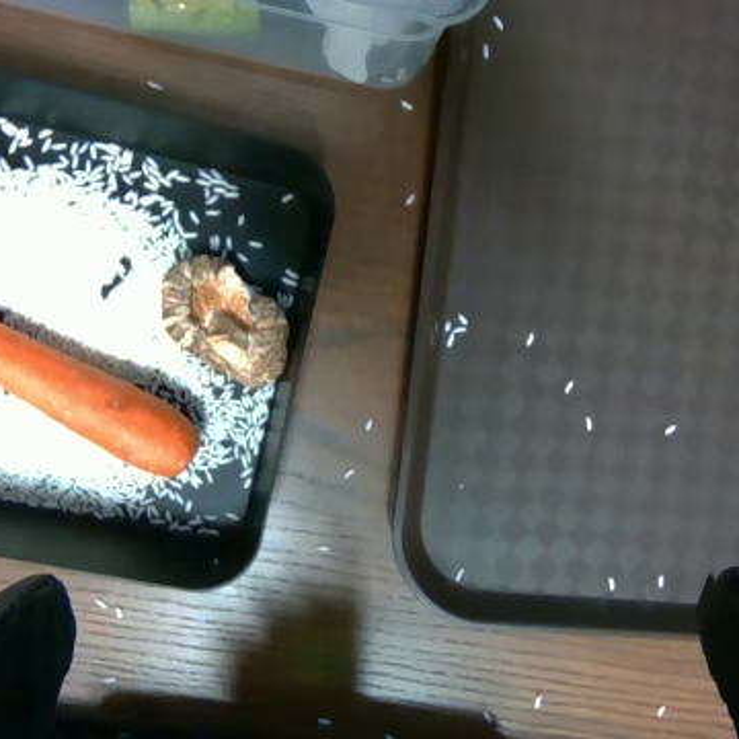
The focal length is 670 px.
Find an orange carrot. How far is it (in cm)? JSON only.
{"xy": [99, 403], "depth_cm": 27.5}
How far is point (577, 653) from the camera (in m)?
0.33
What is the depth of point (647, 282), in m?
0.33
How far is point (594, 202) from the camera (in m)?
0.32
